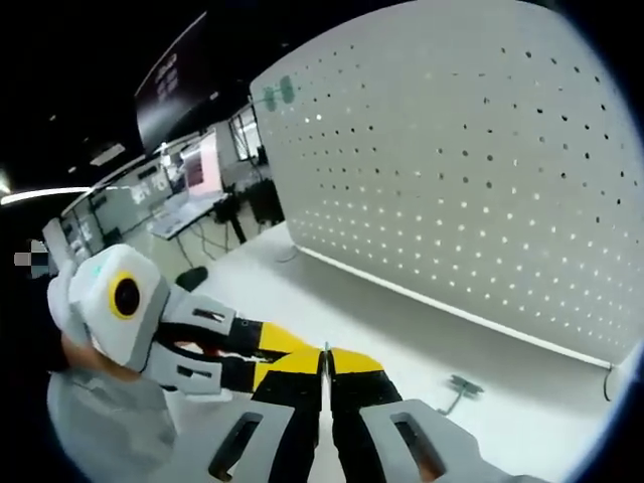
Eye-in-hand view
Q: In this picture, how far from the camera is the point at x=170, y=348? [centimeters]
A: 11 cm.
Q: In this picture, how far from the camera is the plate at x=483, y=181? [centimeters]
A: 15 cm.
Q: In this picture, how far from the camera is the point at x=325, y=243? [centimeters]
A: 38 cm.
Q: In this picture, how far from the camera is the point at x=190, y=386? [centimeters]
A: 9 cm.
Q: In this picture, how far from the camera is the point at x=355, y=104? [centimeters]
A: 20 cm.
